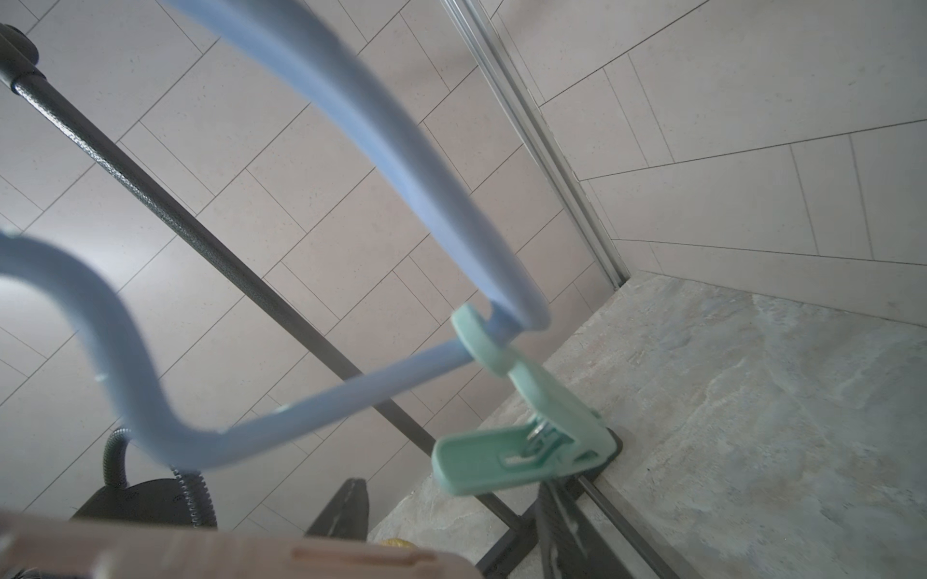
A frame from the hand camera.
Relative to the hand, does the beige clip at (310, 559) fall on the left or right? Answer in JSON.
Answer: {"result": "left"}
